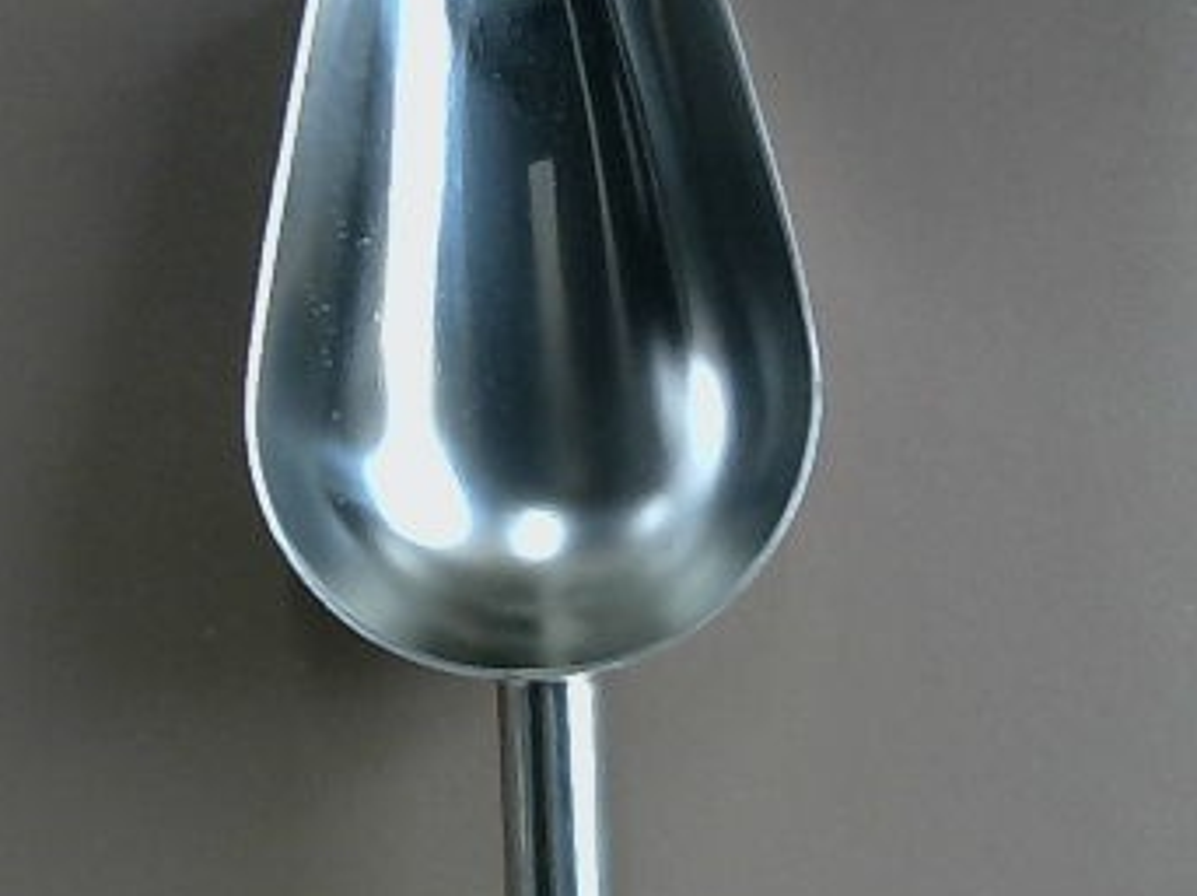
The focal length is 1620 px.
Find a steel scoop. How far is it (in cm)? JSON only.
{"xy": [533, 379], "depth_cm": 28.6}
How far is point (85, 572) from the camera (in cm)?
31.5
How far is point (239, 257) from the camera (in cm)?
31.1
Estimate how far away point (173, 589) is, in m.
0.314
